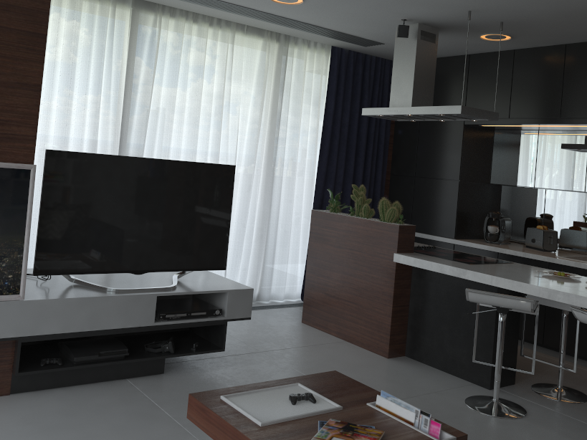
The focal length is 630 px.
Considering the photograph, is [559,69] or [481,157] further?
[481,157]

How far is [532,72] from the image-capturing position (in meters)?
5.43

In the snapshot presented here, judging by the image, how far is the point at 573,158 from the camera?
18.5 ft

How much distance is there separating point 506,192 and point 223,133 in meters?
2.94

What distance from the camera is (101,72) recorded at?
16.1 feet

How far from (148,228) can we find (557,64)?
3.66m

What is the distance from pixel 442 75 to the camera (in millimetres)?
6231

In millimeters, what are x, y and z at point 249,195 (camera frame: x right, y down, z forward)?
(-403, -230, 5853)

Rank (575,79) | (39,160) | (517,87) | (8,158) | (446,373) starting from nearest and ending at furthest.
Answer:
(8,158), (446,373), (39,160), (575,79), (517,87)

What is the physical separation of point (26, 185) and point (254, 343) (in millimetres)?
2123

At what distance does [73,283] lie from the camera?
3867 mm

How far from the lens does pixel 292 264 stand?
6.33 metres

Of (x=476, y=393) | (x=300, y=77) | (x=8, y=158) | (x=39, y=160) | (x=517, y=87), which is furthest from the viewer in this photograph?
(x=300, y=77)

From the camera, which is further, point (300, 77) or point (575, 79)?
point (300, 77)

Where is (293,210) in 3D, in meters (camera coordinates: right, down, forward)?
(0.00, -0.10, 6.28)

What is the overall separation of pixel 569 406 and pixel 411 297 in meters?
1.23

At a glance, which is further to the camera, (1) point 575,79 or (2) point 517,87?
(2) point 517,87

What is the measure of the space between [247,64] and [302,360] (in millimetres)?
2741

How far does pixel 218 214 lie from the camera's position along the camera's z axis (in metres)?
4.21

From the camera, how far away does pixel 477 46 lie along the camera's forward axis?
18.4ft

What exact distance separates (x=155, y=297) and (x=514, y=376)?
2422 mm

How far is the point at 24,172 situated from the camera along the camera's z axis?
331 centimetres

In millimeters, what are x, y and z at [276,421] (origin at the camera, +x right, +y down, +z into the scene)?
(-65, 758, 2514)
